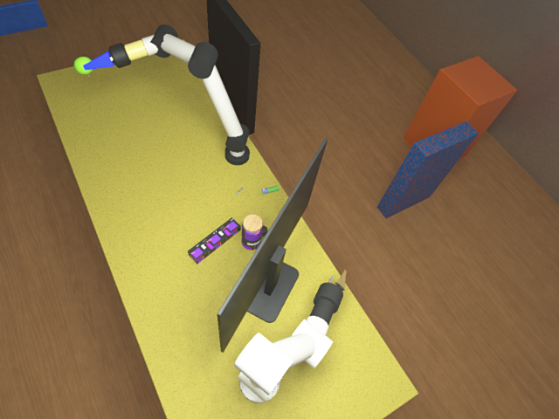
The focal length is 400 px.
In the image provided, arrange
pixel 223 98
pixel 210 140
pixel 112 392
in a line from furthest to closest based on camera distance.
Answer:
pixel 112 392, pixel 210 140, pixel 223 98

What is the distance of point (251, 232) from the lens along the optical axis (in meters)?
1.347

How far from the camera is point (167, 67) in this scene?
1.923 metres

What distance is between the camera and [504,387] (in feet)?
7.182

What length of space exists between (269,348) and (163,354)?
0.500 metres

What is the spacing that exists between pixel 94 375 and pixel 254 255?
1589mm

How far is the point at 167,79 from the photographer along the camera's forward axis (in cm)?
187.9

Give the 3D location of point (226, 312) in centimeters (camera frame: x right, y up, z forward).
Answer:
(-11.6, -22.5, 87.7)

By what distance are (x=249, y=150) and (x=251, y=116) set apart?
1209 millimetres

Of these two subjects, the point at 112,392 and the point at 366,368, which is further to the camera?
the point at 112,392

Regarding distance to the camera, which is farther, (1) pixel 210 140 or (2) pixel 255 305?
(1) pixel 210 140

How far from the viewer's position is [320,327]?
1.148 metres

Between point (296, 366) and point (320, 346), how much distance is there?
0.214 metres

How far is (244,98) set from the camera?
2671 mm

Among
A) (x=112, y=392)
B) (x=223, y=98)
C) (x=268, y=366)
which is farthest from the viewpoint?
(x=112, y=392)

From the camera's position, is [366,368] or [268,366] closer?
[268,366]

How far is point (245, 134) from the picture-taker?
1570mm

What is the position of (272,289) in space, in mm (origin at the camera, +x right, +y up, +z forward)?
(-24, -263, 1315)

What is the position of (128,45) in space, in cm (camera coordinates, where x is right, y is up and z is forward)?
(-52.8, 57.4, 140.0)

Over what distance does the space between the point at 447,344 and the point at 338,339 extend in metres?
1.273

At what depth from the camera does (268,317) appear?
1.328 metres

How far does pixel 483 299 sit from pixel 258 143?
5.927 ft

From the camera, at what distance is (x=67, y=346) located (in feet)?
6.796
